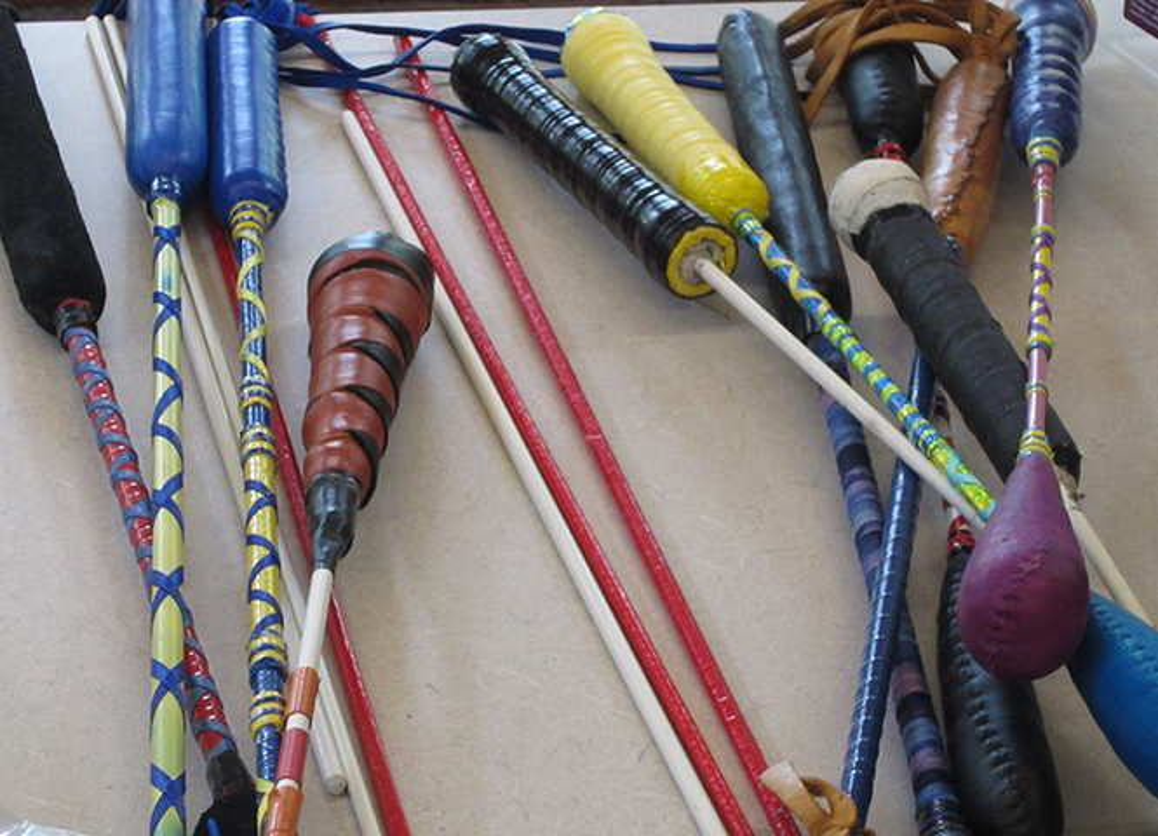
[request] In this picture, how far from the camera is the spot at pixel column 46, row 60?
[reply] about 997 millimeters
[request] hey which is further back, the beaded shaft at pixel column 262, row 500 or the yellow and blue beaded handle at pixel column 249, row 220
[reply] the yellow and blue beaded handle
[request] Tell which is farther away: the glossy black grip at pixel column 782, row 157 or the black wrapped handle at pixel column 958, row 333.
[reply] the glossy black grip
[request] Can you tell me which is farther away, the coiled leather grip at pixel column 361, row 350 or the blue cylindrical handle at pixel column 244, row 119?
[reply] the blue cylindrical handle
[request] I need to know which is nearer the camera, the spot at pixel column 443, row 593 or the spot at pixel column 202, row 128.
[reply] the spot at pixel column 443, row 593
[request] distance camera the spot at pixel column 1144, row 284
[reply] about 908 millimeters
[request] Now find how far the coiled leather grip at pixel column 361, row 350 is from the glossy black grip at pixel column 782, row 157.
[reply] about 241 millimeters
